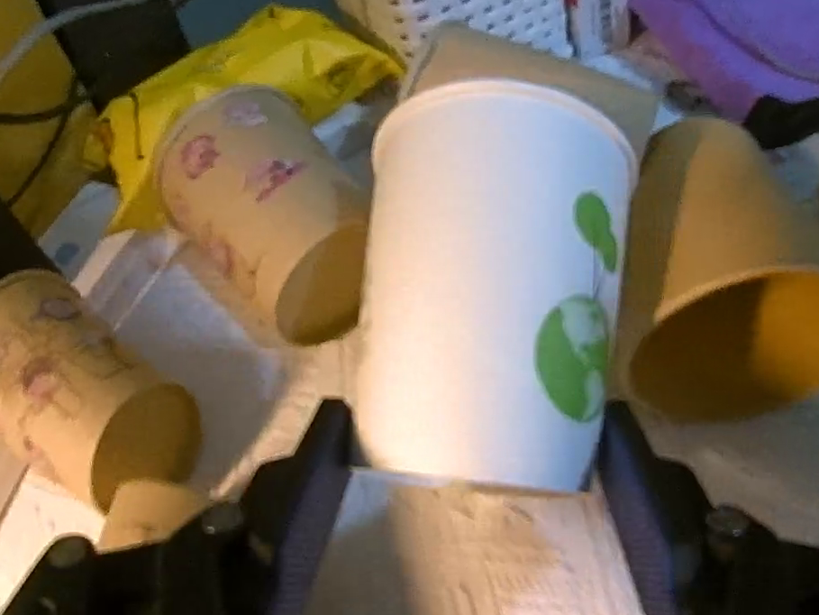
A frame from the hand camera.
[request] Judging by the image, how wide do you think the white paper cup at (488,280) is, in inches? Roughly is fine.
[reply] Probably around 2 inches.
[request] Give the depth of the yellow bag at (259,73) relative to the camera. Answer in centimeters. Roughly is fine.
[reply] Close to 21 centimeters.
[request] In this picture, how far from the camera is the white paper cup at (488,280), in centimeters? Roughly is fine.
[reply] Approximately 10 centimeters.
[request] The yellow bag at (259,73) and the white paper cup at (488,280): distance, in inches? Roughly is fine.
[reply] It comes to 7 inches.
